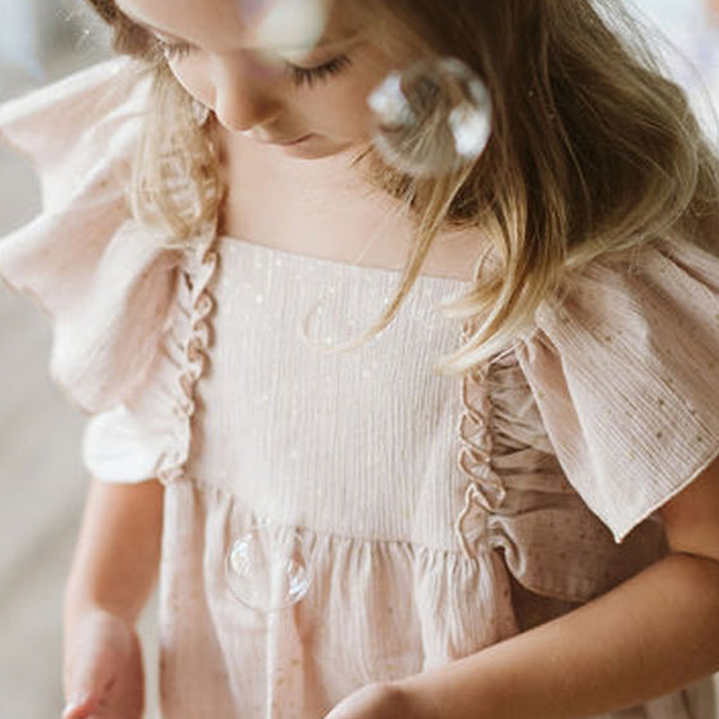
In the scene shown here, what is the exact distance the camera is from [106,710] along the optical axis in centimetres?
82

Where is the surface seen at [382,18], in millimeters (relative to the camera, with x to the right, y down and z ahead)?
(8, -124, 583)

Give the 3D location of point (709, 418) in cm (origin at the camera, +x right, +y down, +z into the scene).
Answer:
(15, 2, 68)

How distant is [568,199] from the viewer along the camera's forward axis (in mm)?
690

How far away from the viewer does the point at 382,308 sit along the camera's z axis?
2.43ft

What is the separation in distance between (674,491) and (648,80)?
0.19 meters

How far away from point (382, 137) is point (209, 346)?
0.21 meters

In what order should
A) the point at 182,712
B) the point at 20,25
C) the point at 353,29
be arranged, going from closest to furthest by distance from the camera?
the point at 353,29 < the point at 182,712 < the point at 20,25

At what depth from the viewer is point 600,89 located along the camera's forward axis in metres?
0.70

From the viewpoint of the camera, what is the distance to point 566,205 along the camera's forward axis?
69 cm

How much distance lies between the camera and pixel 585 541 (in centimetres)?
77

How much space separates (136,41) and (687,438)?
0.97 feet

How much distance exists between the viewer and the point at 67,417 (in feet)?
6.94

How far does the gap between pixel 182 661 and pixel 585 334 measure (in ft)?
1.01

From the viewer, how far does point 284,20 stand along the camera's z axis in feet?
1.87

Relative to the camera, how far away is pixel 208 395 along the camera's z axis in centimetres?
81

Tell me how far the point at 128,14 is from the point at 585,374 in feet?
0.80

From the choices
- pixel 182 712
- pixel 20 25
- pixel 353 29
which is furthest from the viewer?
pixel 20 25

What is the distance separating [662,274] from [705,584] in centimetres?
13

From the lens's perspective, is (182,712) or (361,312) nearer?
(361,312)

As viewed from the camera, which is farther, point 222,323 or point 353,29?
point 222,323

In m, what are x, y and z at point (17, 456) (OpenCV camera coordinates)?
(-0.42, 0.12, 2.05)

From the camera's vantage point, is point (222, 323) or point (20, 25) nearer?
point (222, 323)
